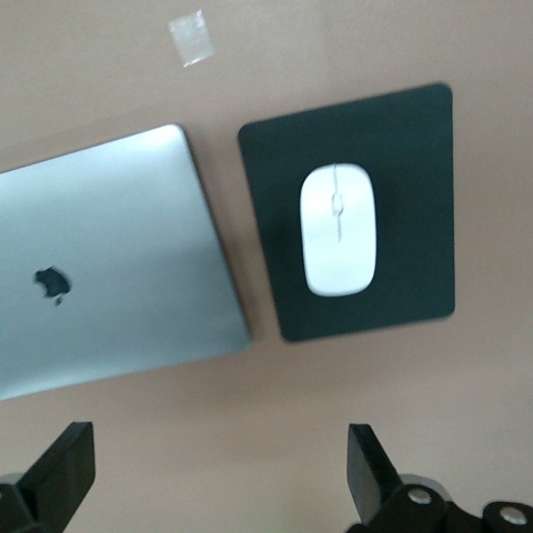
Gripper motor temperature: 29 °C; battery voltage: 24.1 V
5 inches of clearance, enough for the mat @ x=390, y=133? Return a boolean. False
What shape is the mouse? A rounded oblong
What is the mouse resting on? The mouse is resting on a dark mouse pad.
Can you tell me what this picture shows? A closed silver laptop lies beside a white mouse on a dark pad, on a tan surface, with black gripper fingers at the bottom edge.
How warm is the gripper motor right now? The gripper motor is at 29 °C.
